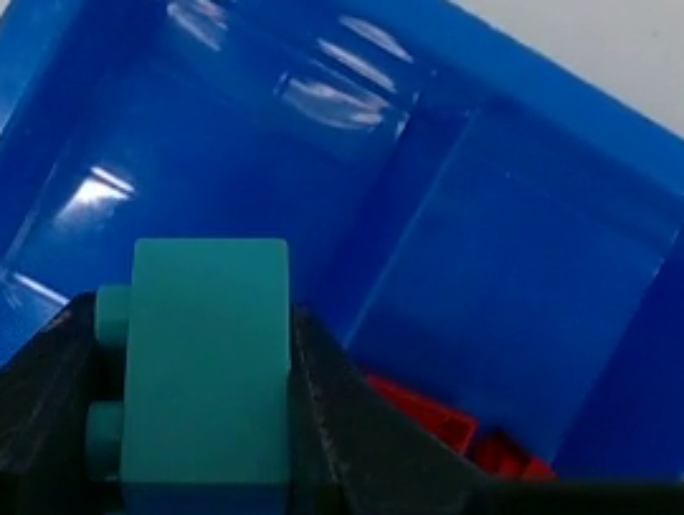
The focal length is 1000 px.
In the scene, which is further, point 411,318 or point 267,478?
point 411,318

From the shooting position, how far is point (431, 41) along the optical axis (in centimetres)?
19.2

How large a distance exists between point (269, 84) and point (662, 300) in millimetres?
120

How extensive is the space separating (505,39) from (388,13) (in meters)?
0.023

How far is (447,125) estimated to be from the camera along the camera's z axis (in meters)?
0.233

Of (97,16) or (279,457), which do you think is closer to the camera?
(279,457)

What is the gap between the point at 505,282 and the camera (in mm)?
279

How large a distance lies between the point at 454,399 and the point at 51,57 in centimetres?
15.1

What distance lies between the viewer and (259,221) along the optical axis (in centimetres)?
26.8

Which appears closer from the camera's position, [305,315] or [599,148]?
[305,315]

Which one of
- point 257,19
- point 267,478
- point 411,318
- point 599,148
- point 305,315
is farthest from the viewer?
point 411,318

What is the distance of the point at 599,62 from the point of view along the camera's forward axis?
0.285 m

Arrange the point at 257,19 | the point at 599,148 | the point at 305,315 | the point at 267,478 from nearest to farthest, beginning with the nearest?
the point at 267,478
the point at 305,315
the point at 599,148
the point at 257,19

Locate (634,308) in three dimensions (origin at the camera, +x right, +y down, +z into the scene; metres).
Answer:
(0.080, 0.014, 0.285)

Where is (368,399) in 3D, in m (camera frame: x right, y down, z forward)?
(0.003, 0.015, 0.104)

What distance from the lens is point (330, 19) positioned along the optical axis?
0.209 metres

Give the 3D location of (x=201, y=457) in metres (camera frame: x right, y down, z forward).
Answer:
(-0.016, 0.022, 0.112)

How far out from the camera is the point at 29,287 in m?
0.260

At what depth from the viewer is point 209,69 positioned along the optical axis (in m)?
0.262

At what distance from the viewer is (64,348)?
118 mm

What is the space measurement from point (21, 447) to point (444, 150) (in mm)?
154

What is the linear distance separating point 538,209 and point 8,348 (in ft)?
0.485

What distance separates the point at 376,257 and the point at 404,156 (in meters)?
0.035
